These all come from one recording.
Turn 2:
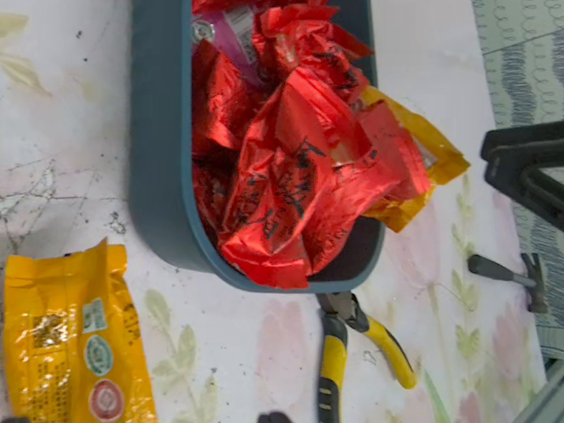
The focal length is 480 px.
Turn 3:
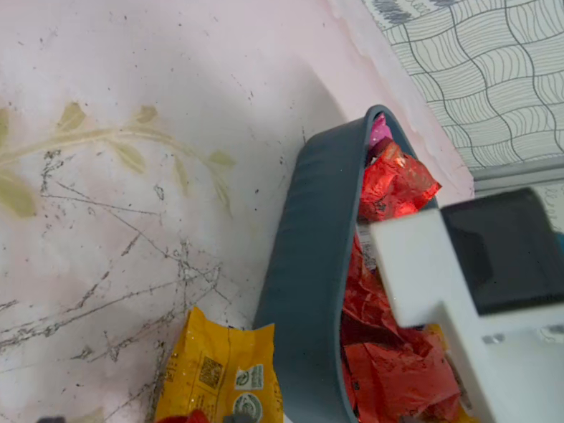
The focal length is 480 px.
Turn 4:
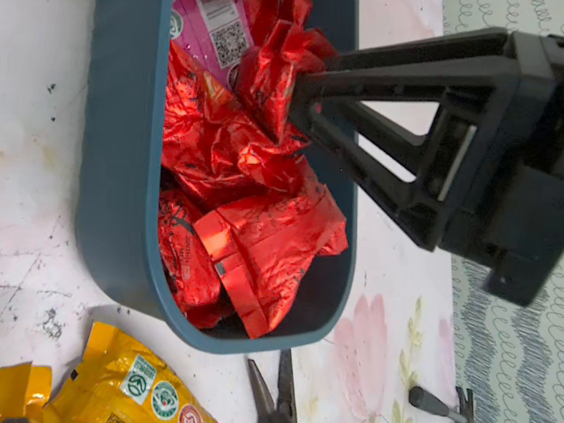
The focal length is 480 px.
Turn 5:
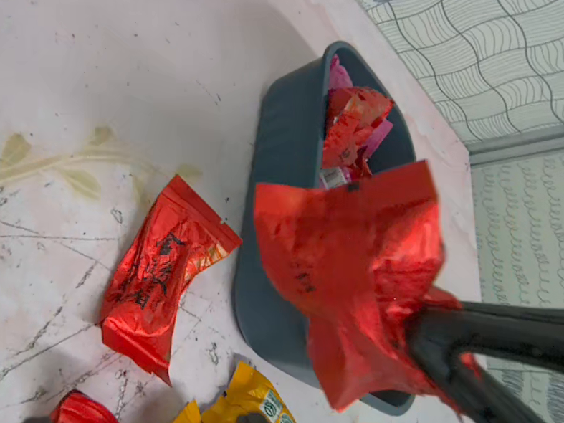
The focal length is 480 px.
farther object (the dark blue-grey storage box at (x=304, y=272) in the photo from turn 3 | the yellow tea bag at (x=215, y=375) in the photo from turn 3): The dark blue-grey storage box
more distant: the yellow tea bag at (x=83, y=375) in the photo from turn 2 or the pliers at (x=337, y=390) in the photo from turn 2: The pliers
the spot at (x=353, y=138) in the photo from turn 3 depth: 38.9cm
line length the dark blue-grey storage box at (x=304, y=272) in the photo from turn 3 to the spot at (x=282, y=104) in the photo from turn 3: 15.1cm
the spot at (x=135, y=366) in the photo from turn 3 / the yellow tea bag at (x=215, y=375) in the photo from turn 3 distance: 4.2cm
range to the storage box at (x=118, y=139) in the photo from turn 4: 18.4cm
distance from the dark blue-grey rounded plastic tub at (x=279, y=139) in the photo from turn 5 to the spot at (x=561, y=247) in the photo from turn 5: 65.9cm
